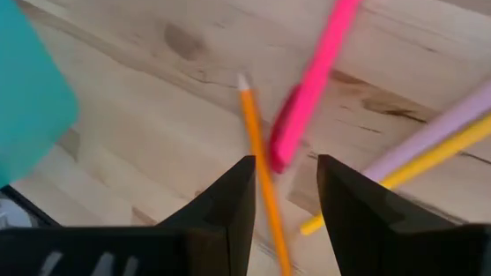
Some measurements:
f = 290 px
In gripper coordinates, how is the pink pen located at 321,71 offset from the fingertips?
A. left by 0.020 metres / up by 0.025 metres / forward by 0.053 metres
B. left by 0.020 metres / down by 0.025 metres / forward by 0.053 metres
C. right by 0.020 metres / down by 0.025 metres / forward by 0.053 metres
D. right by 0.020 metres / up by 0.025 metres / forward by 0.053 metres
D

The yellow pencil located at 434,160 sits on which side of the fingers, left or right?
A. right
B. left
A

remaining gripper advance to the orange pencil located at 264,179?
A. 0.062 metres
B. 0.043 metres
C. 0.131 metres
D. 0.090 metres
A

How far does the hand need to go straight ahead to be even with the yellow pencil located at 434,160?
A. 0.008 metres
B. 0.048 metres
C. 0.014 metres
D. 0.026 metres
D

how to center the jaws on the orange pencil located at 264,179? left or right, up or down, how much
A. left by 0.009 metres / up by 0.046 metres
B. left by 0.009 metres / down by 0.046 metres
B

